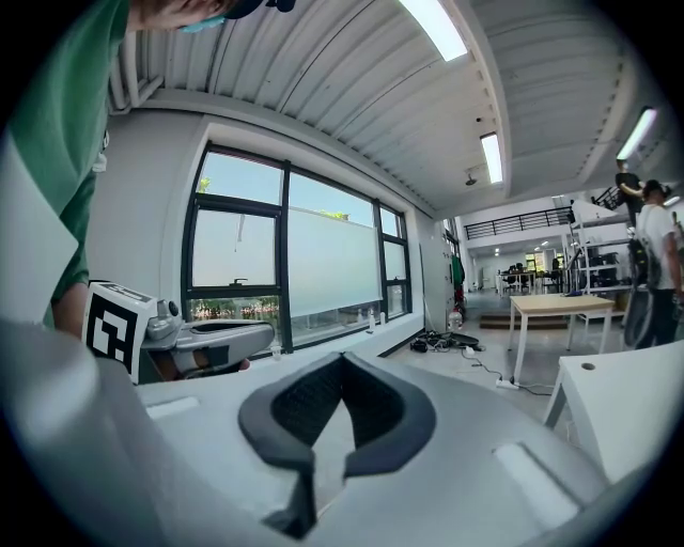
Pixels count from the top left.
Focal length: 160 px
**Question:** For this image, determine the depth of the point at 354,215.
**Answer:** Estimated at 2.46 metres.

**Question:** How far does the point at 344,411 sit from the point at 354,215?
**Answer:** 2.49 metres or so.

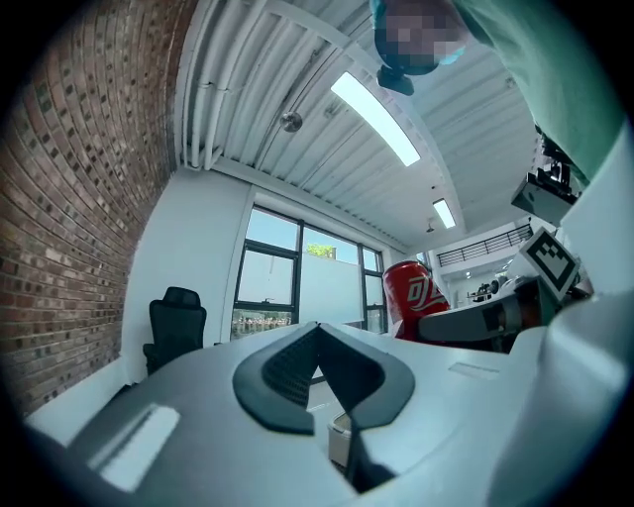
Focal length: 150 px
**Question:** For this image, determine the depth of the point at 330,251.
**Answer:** Estimated at 2.99 metres.

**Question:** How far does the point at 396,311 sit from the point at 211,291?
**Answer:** 1.72 metres or so.

